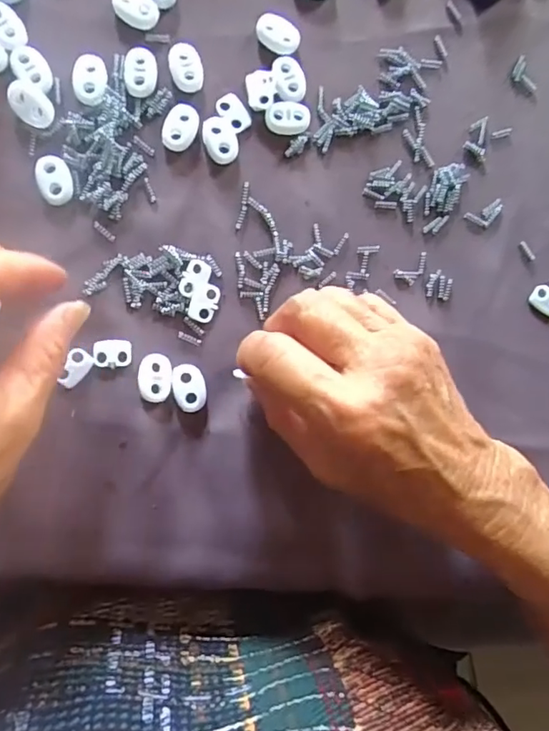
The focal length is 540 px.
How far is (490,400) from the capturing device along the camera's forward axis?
0.289m

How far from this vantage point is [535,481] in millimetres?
232

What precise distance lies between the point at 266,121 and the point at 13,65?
0.120 m

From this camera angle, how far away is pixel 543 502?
0.232 meters

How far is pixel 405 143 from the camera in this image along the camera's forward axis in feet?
0.924

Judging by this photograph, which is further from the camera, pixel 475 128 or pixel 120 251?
pixel 475 128

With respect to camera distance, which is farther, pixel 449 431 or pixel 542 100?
pixel 542 100

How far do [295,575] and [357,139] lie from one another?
0.223 metres

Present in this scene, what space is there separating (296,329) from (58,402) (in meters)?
0.120

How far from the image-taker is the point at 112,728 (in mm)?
208

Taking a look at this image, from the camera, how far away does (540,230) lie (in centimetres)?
29.3

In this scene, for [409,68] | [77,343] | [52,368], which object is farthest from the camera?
[409,68]

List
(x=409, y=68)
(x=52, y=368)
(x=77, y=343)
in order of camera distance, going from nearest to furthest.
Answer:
(x=52, y=368) < (x=77, y=343) < (x=409, y=68)

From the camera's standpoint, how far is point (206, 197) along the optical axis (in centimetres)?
26.7

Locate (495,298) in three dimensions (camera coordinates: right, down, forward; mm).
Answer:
(117, -36, 288)

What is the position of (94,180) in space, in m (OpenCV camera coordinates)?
(-0.086, -0.088, 0.256)

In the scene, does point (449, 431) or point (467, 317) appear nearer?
point (449, 431)

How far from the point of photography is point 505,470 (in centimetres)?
22.6

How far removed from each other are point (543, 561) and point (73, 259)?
244mm

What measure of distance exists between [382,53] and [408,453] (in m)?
0.211

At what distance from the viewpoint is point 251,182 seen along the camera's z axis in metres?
0.270

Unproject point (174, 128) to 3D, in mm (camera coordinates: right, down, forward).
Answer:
(-48, -115, 261)

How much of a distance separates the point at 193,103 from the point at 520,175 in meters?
0.176
